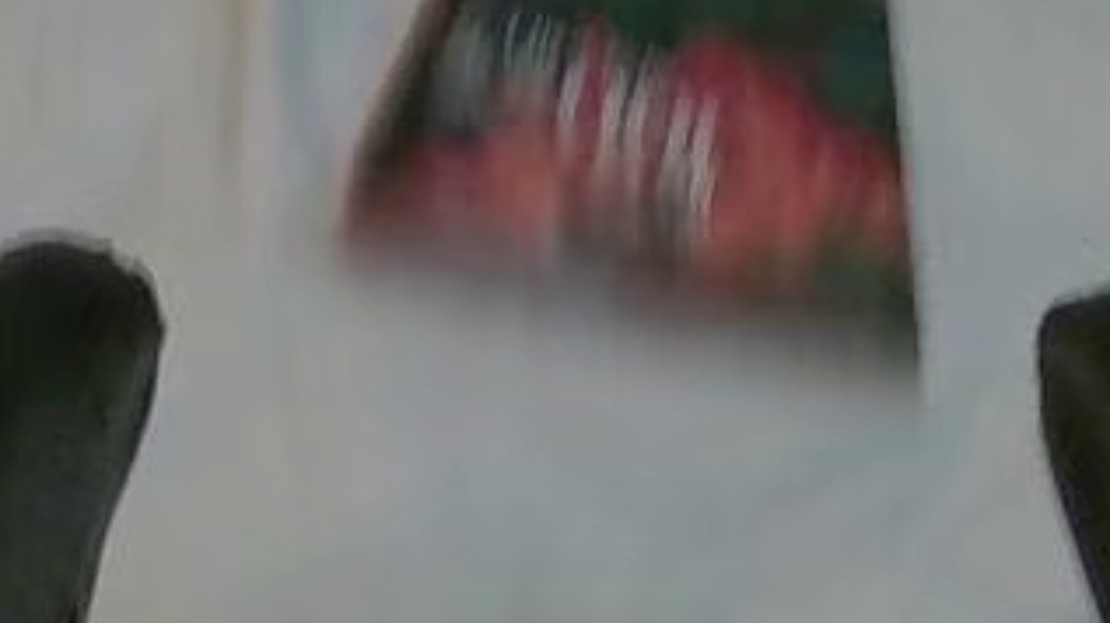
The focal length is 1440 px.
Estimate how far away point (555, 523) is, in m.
0.292
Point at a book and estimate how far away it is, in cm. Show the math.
Pixel: (646, 103)
Endpoints: (405, 45), (903, 147)
Apparent size = √((903 − 405)² + (147 − 45)²) = 508 px
True size ≈ 13.9 cm
Depth = focal length × true size ÷ apparent size = 1440 × 13.9 ÷ 508 = 39.4 cm
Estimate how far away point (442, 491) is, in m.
0.292
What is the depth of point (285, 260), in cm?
33.4
